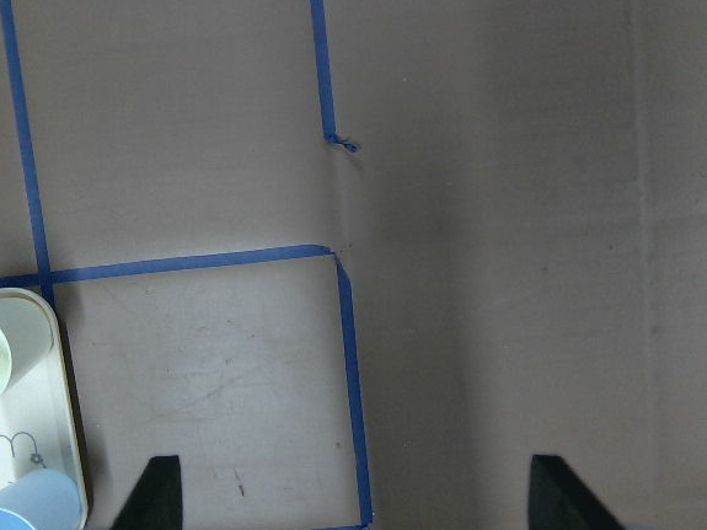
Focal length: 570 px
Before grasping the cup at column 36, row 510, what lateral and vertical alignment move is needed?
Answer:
22 centimeters left; 15 centimeters down
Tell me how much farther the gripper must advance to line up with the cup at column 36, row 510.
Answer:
24 centimeters
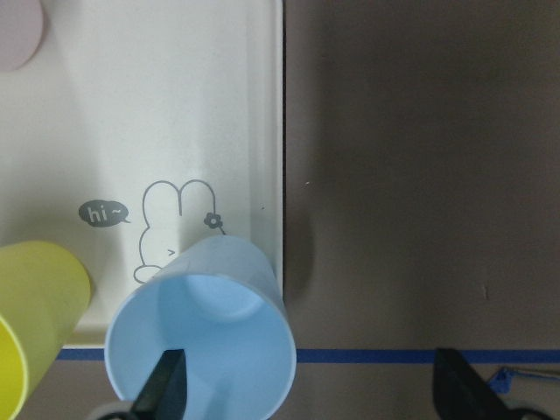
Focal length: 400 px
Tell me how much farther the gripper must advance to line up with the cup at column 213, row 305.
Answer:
7 centimeters
